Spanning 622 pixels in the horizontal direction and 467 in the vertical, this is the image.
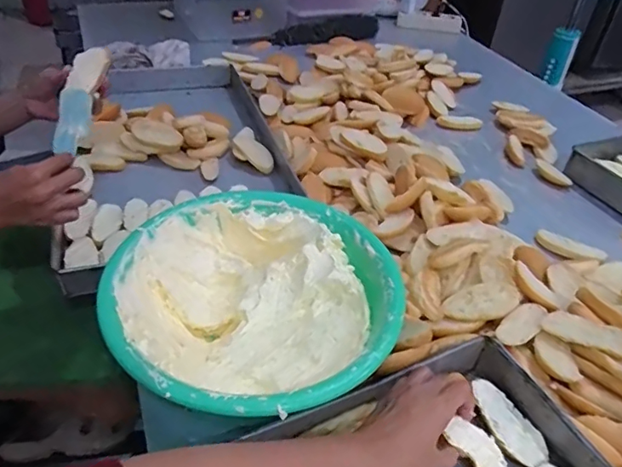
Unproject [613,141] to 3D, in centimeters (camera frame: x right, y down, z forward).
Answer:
(58.4, -17.8, 97.1)

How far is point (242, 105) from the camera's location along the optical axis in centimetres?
104.3

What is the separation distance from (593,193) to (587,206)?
0.03 m

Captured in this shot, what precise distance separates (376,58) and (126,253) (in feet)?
2.85

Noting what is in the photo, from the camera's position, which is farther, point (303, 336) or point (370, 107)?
point (370, 107)

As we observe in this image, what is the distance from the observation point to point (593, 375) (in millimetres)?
546

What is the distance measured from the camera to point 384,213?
77.6cm

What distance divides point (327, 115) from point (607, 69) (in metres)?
1.82

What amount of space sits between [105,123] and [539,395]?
804 millimetres

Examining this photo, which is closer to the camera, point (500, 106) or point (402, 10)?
point (500, 106)

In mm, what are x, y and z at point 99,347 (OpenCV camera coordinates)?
(-291, 156, 691)

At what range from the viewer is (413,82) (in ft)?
3.72

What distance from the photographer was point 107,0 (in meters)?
1.43

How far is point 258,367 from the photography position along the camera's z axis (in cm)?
54.0

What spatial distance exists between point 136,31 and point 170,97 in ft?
1.58

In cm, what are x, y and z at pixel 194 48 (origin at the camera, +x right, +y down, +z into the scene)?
(-31.6, -50.2, 136.4)

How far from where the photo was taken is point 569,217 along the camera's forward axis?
34.34 inches

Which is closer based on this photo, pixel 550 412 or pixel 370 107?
pixel 550 412

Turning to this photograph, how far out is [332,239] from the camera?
0.61m

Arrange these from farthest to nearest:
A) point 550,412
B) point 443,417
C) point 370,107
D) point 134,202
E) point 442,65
point 442,65 → point 370,107 → point 134,202 → point 550,412 → point 443,417

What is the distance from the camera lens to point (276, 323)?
0.58 m

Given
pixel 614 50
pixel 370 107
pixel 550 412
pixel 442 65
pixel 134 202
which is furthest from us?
pixel 614 50

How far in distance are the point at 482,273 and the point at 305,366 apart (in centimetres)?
26.3
